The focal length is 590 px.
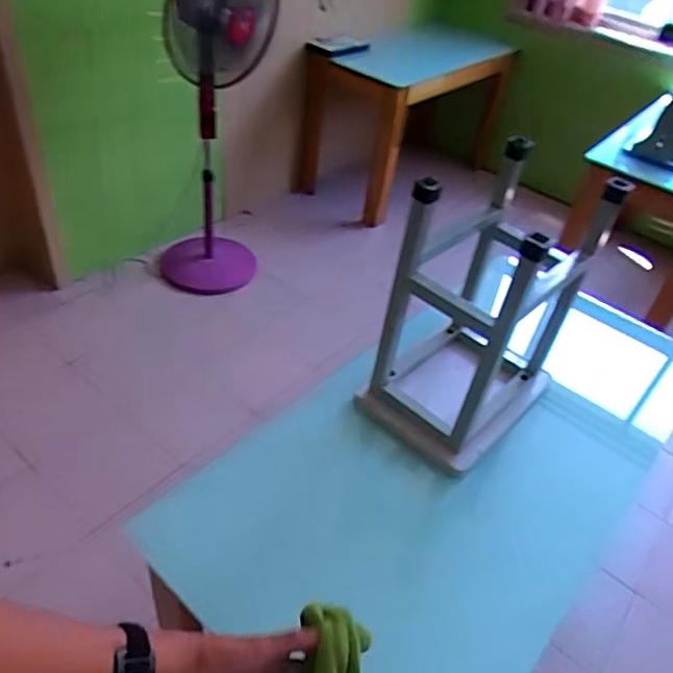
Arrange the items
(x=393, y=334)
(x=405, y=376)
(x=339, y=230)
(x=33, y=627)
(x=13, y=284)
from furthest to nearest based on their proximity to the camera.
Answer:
(x=339, y=230) → (x=13, y=284) → (x=405, y=376) → (x=393, y=334) → (x=33, y=627)

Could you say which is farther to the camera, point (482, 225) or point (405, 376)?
point (405, 376)

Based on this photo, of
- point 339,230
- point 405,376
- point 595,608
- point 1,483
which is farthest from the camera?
point 339,230

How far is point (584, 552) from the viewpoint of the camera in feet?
5.639

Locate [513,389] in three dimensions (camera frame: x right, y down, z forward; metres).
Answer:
(0.340, 0.101, 1.130)

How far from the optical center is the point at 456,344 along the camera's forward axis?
3.926 feet

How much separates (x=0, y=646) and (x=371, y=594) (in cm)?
91.6

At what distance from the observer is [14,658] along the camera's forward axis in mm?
419

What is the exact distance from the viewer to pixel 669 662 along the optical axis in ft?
5.245

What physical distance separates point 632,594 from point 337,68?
87.57 inches

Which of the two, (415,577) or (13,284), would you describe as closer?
(415,577)

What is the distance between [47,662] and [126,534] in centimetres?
116.3

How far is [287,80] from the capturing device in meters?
2.651

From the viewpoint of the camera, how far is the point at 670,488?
6.481 feet

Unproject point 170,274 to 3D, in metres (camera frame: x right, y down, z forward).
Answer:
(-0.691, -0.258, 2.438)

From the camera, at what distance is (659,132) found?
7.248 ft

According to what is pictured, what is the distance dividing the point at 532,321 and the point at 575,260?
0.815m

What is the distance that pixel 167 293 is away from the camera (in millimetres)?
2388

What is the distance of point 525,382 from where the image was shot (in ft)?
3.719

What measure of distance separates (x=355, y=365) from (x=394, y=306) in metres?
0.179

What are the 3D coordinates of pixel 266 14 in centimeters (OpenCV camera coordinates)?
(-21.7, -99.5, 180.9)

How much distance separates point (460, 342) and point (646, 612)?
3.666 ft

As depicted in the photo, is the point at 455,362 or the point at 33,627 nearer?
the point at 33,627
